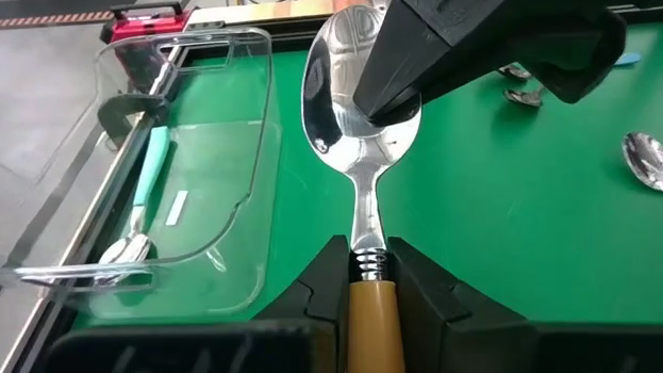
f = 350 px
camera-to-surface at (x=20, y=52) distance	243.3 cm
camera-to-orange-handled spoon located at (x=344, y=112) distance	11.9 cm
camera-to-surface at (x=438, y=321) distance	6.2 cm
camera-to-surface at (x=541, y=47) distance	11.2 cm
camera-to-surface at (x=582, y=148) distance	34.0 cm
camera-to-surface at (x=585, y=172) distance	32.1 cm
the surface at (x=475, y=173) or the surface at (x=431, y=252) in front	the surface at (x=431, y=252)
